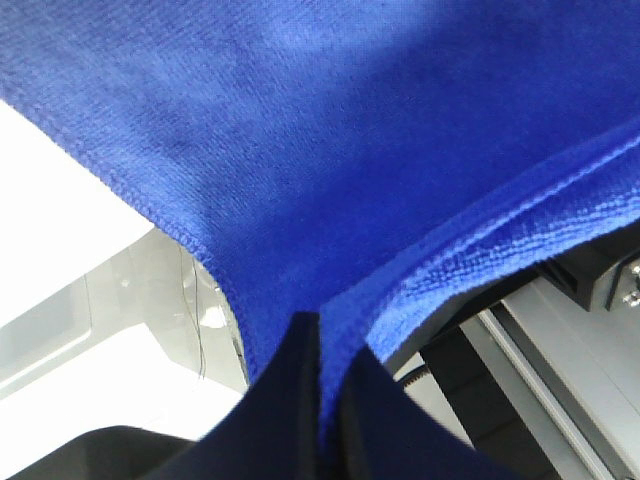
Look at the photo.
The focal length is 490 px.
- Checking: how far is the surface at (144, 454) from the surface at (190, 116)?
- 15.9 centimeters
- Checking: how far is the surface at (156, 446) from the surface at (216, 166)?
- 15.4 centimeters
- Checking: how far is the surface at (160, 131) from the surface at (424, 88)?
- 7.5 centimeters
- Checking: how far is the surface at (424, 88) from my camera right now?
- 14.4 centimeters
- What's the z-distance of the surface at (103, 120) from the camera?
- 12.1 centimeters
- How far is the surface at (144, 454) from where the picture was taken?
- 21.4 centimeters
